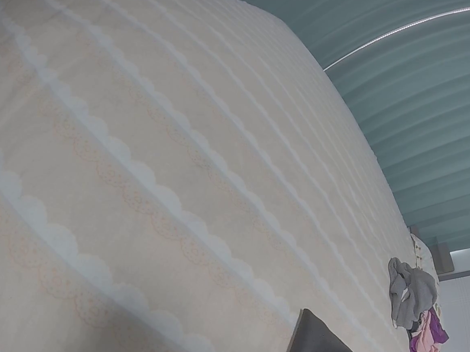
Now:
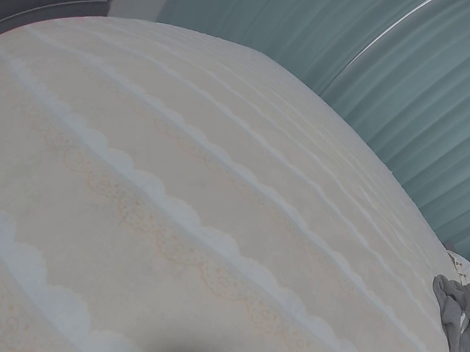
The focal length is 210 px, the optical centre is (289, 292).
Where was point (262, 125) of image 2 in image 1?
[294, 139]
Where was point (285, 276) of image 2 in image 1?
[310, 255]
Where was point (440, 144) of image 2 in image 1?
[426, 140]
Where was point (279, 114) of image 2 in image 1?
[302, 120]
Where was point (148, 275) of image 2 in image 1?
[266, 253]
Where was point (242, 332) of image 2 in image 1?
[297, 281]
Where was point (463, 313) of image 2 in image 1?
[406, 288]
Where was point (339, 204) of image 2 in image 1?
[335, 206]
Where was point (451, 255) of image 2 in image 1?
[413, 238]
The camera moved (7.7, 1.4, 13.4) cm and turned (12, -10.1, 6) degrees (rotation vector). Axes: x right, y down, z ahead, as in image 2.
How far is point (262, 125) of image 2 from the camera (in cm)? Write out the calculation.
In image 1: (294, 139)
Lens distortion: too large to triangulate
Depth ~ 21.5 cm
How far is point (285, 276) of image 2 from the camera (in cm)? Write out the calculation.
In image 1: (310, 255)
Lens distortion: small
With the camera's turn undone = (310, 255) rotated by (-12, 10.1, -6) degrees = (346, 295)
Disparity in x = 346 - 285 = 61 px
Pixels from centre = 346 - 289 = 57 px
Depth = (focal length * move right - pixels from centre * move ahead) / disparity = (210 * 7.7 - 57 * 13.4) / 61 = (1617 - 763.8) / 61 = 853.2 / 61 = 14.0 cm
